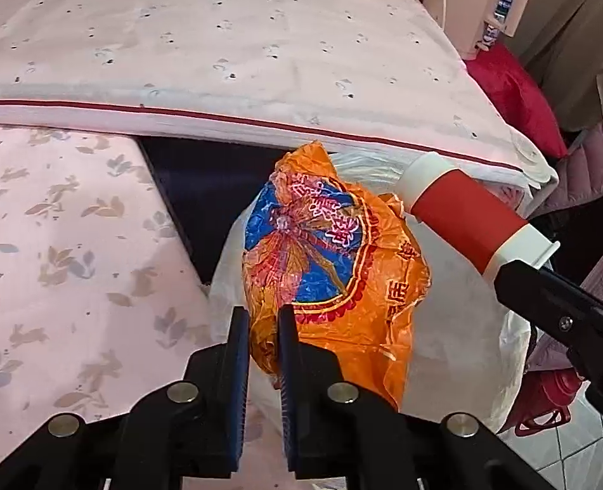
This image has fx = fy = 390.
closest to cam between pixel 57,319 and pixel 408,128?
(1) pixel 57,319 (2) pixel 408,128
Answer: (1)
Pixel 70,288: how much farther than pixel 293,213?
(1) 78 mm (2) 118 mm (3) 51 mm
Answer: (1)
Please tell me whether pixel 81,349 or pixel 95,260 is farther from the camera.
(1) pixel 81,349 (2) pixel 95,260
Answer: (2)
